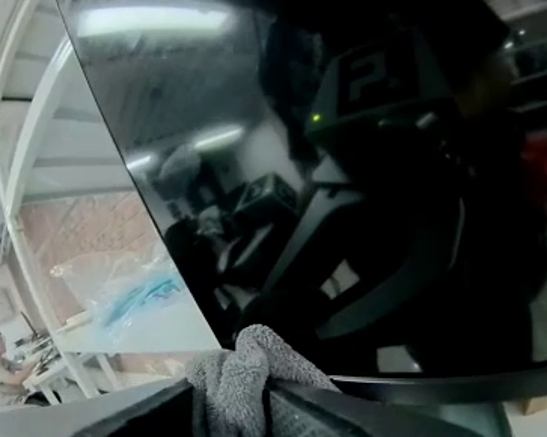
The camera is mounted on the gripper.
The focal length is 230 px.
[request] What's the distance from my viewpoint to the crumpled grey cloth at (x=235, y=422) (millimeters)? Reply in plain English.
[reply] About 66 millimetres from the camera.
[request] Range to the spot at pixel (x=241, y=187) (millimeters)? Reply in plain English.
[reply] It's 88 millimetres away.
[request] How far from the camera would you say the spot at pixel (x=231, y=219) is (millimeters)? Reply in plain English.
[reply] Maybe 93 millimetres.
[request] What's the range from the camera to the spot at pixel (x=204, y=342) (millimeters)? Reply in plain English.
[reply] About 182 millimetres.
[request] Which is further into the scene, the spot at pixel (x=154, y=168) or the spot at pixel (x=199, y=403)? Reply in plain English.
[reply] The spot at pixel (x=154, y=168) is further.
